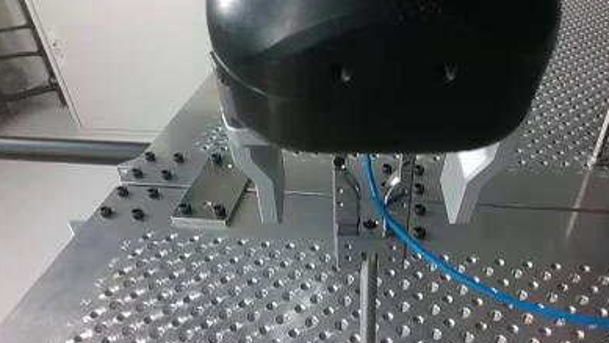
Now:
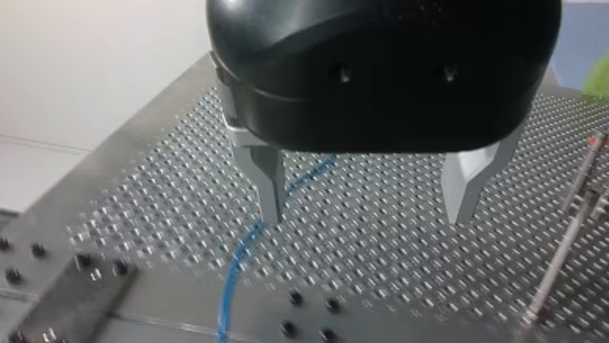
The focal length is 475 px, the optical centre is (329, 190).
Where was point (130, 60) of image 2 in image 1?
[187, 40]
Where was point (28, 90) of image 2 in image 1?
[101, 82]
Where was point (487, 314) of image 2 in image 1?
[554, 163]
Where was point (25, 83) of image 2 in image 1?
[98, 77]
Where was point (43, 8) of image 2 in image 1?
[104, 3]
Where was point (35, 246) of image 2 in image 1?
[177, 155]
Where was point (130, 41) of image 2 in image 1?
[185, 22]
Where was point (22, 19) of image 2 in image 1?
[87, 17]
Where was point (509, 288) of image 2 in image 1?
[572, 145]
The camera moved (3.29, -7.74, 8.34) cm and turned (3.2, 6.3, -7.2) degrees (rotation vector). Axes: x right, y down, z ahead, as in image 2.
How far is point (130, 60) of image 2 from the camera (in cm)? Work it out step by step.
In image 1: (187, 40)
Lens distortion: small
Without the rotation = (187, 40) rotated by (-3.2, -6.3, 7.2) degrees = (150, 43)
Parallax in x = 150 − 130 = 20 px
Pixels from centre = 150 − 329 = -179 px
Depth = (focal length × move right − pixels from centre × move ahead) / parallax = (475 × 3.29 − (-179) × 8.34) / 20 = (1562.75 − (-1492.86)) / 20 = 3055.61 / 20 = 152.8 cm
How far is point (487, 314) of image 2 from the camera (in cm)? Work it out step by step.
In image 1: (554, 163)
Lens distortion: small
Without the rotation = (554, 163) rotated by (-3.2, -6.3, 7.2) degrees = (493, 214)
Parallax in y = 214 − 314 = -100 px
Pixels from centre = 214 − 190 = 24 px
Depth = (focal length × move down − pixels from centre × move ahead) / parallax = (475 × (-7.74) − 24 × 8.34) / (-100) = (-3676.5 − 200.16) / (-100) = -3876.66 / (-100) = 38.8 cm
